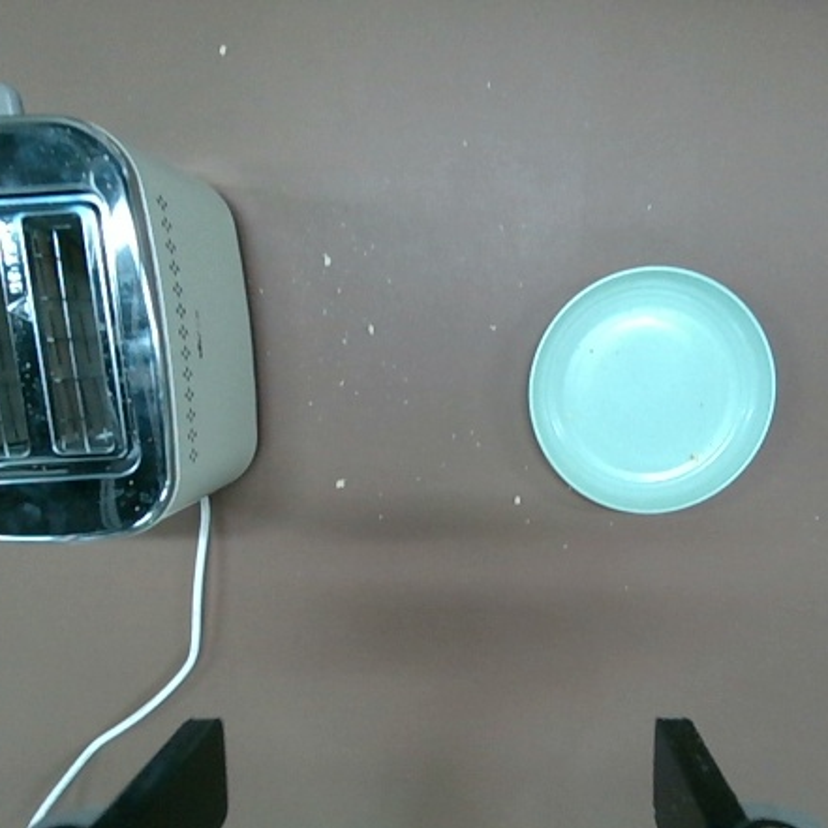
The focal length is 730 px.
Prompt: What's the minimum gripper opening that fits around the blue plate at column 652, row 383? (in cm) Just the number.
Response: 19.7

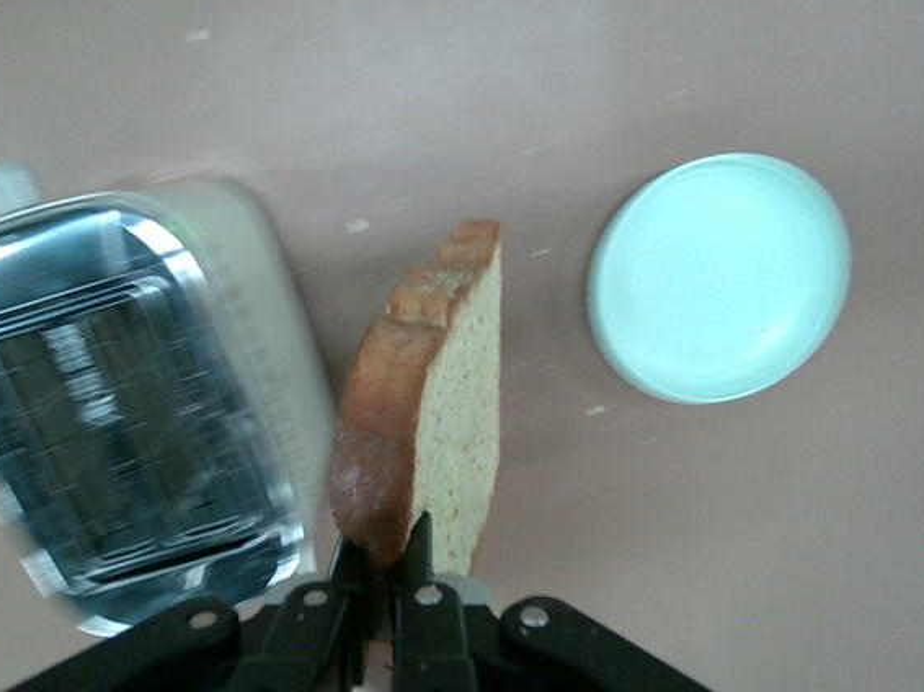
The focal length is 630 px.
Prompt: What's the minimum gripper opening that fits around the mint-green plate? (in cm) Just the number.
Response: 21.2

